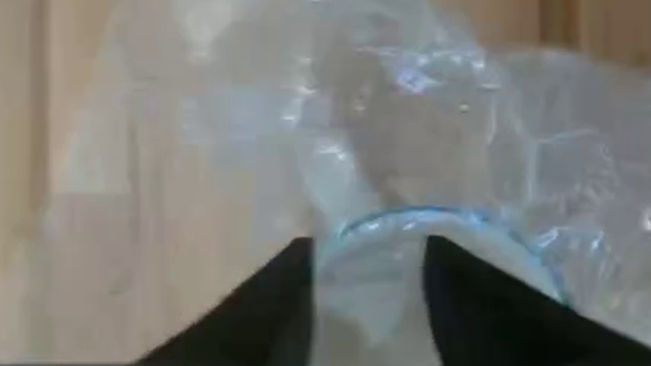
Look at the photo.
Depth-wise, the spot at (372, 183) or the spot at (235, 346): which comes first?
the spot at (235, 346)
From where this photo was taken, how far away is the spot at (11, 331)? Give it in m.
0.249 m
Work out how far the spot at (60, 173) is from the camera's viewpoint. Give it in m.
0.246 m
